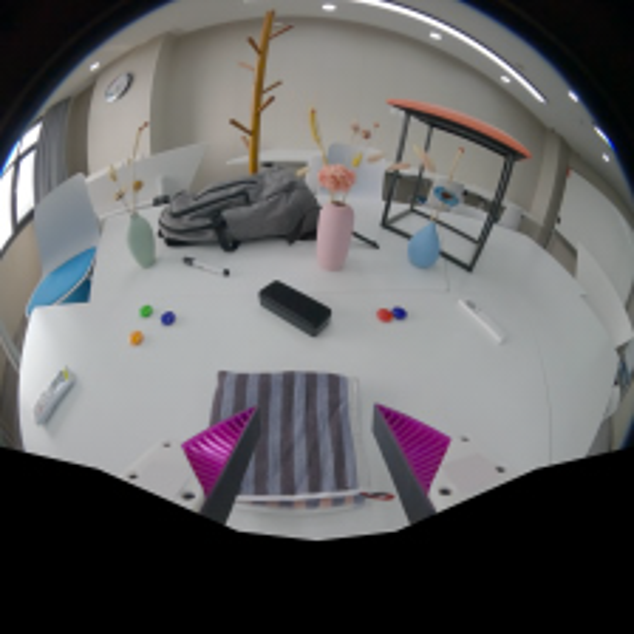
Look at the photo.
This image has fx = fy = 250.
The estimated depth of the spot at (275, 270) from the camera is 54.7 cm.
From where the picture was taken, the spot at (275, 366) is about 36.6 cm away.
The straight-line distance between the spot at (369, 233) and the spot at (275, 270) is 35.7 cm.
